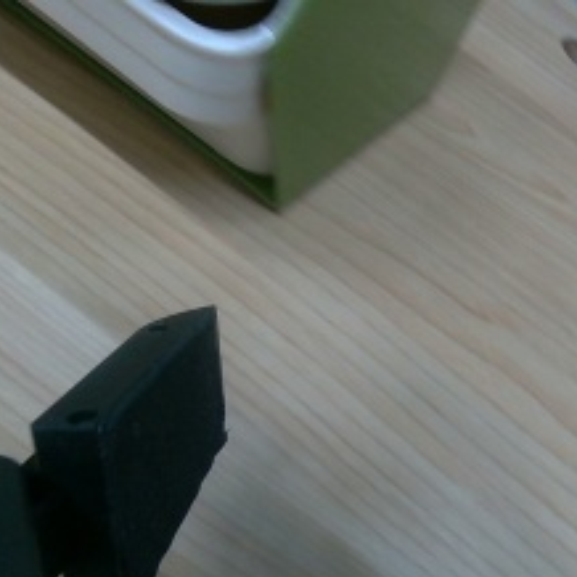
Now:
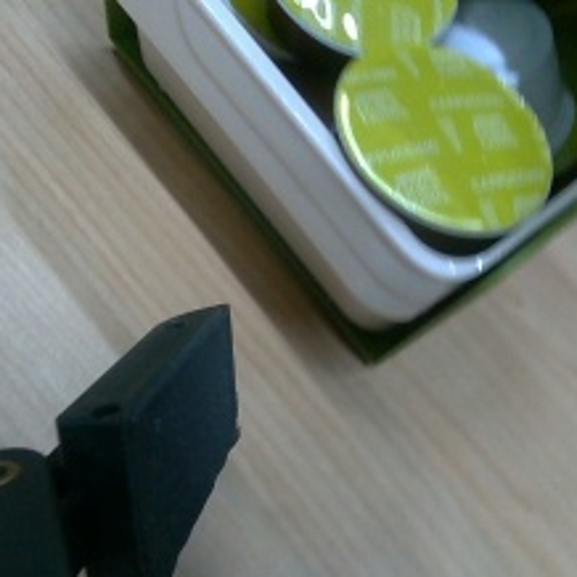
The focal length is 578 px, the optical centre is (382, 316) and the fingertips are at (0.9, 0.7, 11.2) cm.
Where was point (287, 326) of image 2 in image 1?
[174, 186]
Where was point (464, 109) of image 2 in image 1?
out of view
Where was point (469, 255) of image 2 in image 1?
[256, 24]
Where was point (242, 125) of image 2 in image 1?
out of view
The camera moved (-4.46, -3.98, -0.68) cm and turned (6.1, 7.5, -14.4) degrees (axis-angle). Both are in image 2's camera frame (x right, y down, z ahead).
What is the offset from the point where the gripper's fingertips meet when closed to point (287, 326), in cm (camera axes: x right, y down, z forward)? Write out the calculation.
Same point in image 1: (174, 186)
Lens distortion: small
Corrected for the turn = (174, 186) rotated by (-6.1, -7.5, 14.4) degrees = (124, 185)
Shift in x = 124 - 287 = -163 px
Pixels from centre = 124 - 382 = -258 px
Depth = (focal length * move right - pixels from centre * move ahead) / shift = (578 * (-4.46) - (-258) * (-0.68)) / (-163) = (-2577.88 - 175.44) / (-163) = -2753.32 / (-163) = 16.9 cm
Right of the camera = (x - centre x) * depth / focal length = (287 - 382) * 16.9 / 578 = -2.8 cm
Down from the camera = (y - centre y) * depth / focal length = (326 - 316) * 16.9 / 578 = 0.3 cm
From the fingertips = (right, down, depth) - fingertips = (-2.8, 0.3, 16.9) - (0.9, 0.7, 11.2) = (-3.7, -0.4, 5.7) cm
Between the fingers? no
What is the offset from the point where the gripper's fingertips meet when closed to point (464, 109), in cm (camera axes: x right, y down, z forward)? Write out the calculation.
Same point in image 1: out of view, so can't triangulate
Depth by eye ≈ 13.0 cm
Right of the camera = (x - centre x) * depth / focal length = (464 - 382) * 13.0 / 578 = 1.8 cm
Down from the camera = (y - centre y) * depth / focal length = (109 - 316) * 13.0 / 578 = -4.7 cm
From the fingertips = (right, down, depth) - fingertips = (1.8, -4.7, 13.0) - (0.9, 0.7, 11.2) = (0.9, -5.4, 1.8) cm
Between the fingers? no
